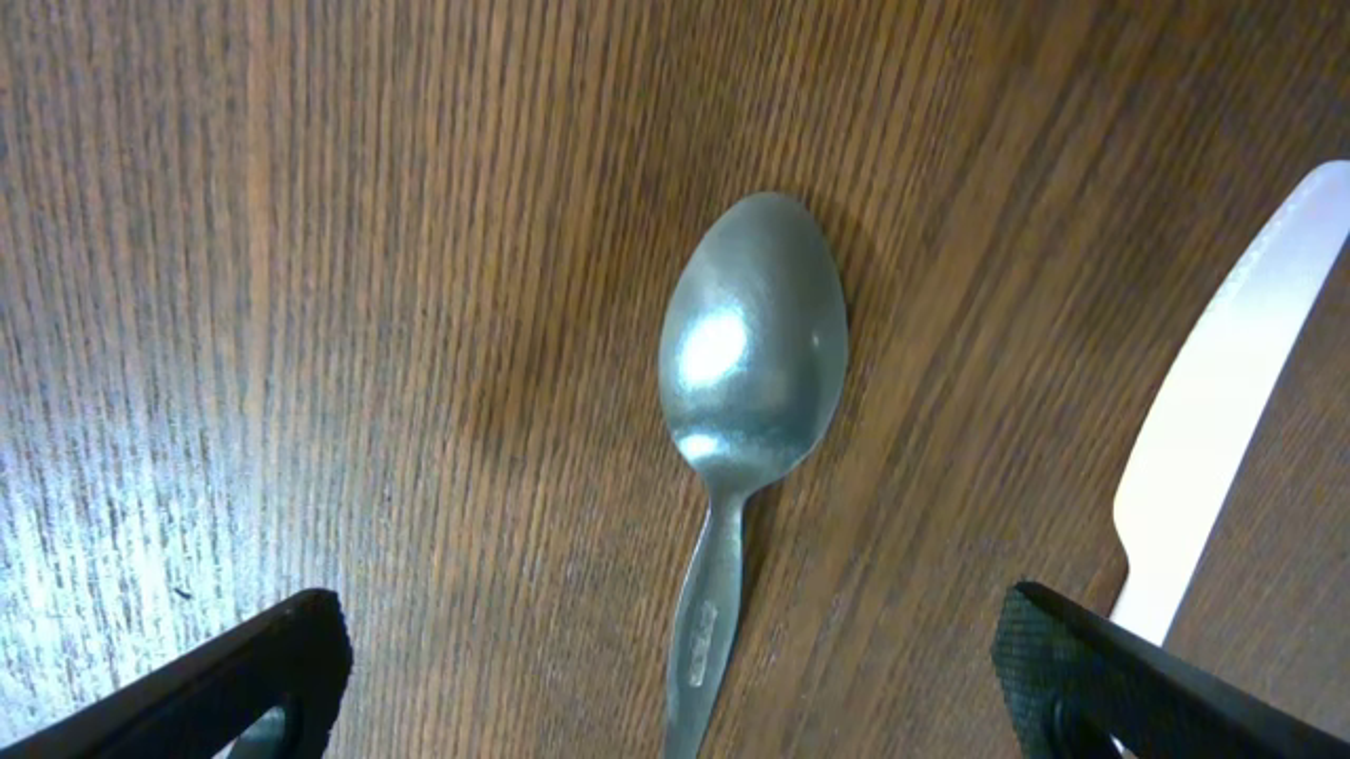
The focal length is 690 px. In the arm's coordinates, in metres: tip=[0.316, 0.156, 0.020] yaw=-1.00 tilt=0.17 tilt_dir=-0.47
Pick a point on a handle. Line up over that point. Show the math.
Handle: pixel (709, 597)
Spot straight below the gripper: (647, 504)
Offset right in the image ≈ 0.011 m
Offset up in the image ≈ -0.015 m
Image right, in the arm's axes = (cos(yaw), sin(yaw)) = (cos(-1.00), sin(-1.00)) = (0.540, -0.841)
Image up, in the arm's axes = (-sin(yaw), cos(yaw)) = (0.841, 0.540)
Move = offset right × image right + offset up × image up = 0.011 × (0.540, -0.841) + (-0.015) × (0.841, 0.540) = (-0.007, -0.017) m
Target = tip + move = (0.316, 0.156) + (-0.007, -0.017) = (0.309, 0.139) m
Length of the move = √((-0.007)² + (-0.017)²) = 0.018 m
Lined up to begin with (within 0.02 m)? 0.018 < 0.02, so yes
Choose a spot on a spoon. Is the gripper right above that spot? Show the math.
Spoon: pixel (756, 325)
Spot straight below the gripper: (647, 504)
Offset right in the image ≈ 0.015 m
Offset up in the image ≈ 0.038 m
Image right, in the arm's axes = (cos(yaw), sin(yaw)) = (cos(-1.00), sin(-1.00)) = (0.540, -0.841)
Image up, in the arm's axes = (-sin(yaw), cos(yaw)) = (0.841, 0.540)
Move = offset right × image right + offset up × image up = 0.015 × (0.540, -0.841) + 0.038 × (0.841, 0.540) = (0.040, 0.008) m
Target = tip + move = (0.316, 0.156) + (0.040, 0.008) = (0.356, 0.164) m
Length of the move = √(0.040² + 0.008²) = 0.041 m
Lined up (within 0.02 m)? 0.041 ≥ 0.02, so no
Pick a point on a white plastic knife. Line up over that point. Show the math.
White plastic knife: pixel (1207, 410)
Spot straight below the gripper: (647, 504)
Offset right in the image ≈ 0.110 m
Offset up in the image ≈ 0.014 m
Image right, in the arm's axes = (cos(yaw), sin(yaw)) = (cos(-1.00), sin(-1.00)) = (0.540, -0.841)
Image up, in the arm's axes = (-sin(yaw), cos(yaw)) = (0.841, 0.540)
Move = offset right × image right + offset up × image up = 0.110 × (0.540, -0.841) + 0.014 × (0.841, 0.540) = (0.071, -0.085) m
Target = tip + move = (0.316, 0.156) + (0.071, -0.085) = (0.387, 0.071) m
Length of the move = √(0.071² + (-0.085)²) = 0.111 m
Lined up to begin with (within 0.02 m)? 0.111 ≥ 0.02, so no
